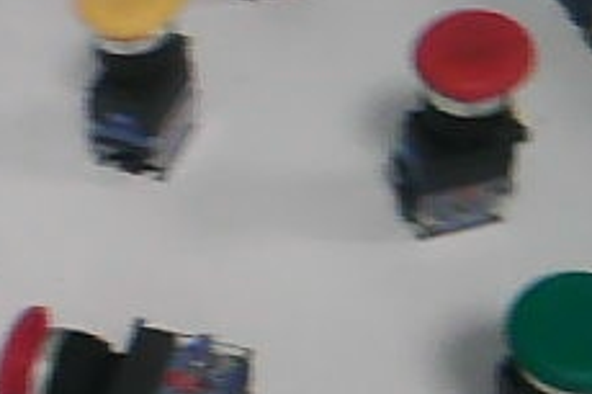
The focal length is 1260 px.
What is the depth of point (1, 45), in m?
0.513
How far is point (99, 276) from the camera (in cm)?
44.6
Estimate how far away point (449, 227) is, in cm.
44.4
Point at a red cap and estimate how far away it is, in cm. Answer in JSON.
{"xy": [472, 55], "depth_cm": 39.4}
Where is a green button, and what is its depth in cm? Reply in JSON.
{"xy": [575, 330], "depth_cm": 32.8}
